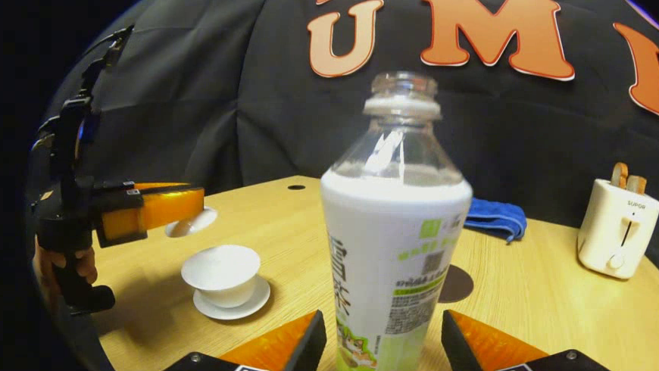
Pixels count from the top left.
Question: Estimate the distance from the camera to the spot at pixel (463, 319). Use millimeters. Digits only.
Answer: 103

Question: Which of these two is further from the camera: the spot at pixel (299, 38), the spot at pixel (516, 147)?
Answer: spot at pixel (299, 38)

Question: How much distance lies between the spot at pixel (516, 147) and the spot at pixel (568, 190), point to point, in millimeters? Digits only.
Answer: 164

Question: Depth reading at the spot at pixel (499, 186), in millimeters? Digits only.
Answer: 439

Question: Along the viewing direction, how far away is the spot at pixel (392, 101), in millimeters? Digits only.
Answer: 91

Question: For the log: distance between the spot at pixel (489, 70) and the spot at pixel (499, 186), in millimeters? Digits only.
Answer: 300

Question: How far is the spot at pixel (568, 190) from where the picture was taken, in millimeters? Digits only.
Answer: 325

